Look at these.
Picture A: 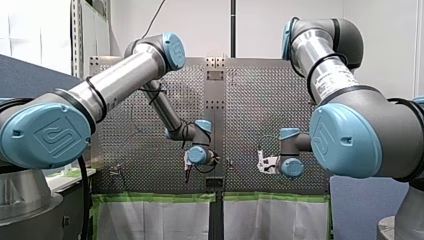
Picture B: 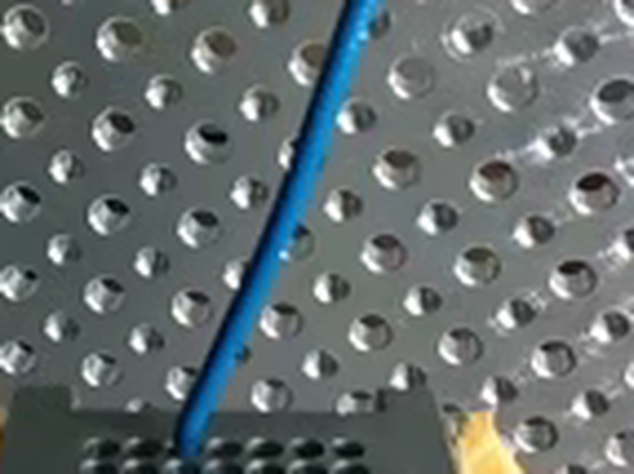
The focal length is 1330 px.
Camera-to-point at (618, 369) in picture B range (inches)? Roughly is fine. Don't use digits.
Twelve inches.
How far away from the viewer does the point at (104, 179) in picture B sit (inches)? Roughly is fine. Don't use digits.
Eleven inches.
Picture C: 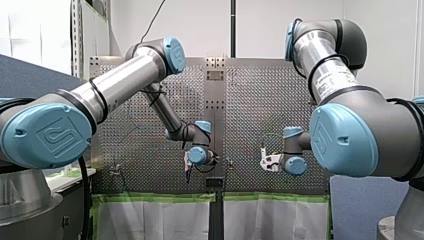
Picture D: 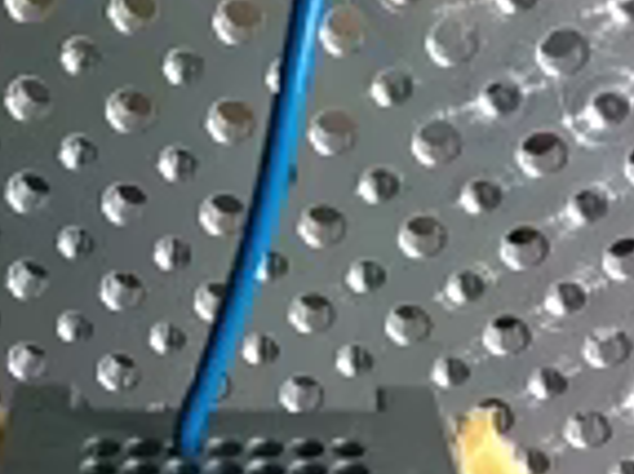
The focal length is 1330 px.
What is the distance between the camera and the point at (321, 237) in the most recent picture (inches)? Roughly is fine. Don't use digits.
Eleven inches.
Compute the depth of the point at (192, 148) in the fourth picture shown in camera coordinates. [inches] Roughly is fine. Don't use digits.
Ten inches.
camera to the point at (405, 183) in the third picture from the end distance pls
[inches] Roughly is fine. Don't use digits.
Eleven inches.
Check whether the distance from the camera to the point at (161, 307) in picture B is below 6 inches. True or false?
False.
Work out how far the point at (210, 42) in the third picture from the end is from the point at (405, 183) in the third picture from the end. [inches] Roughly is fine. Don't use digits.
Two inches.
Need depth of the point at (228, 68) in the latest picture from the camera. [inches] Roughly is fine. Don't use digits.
Ten inches.
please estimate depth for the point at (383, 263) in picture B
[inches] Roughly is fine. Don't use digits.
Twelve inches.
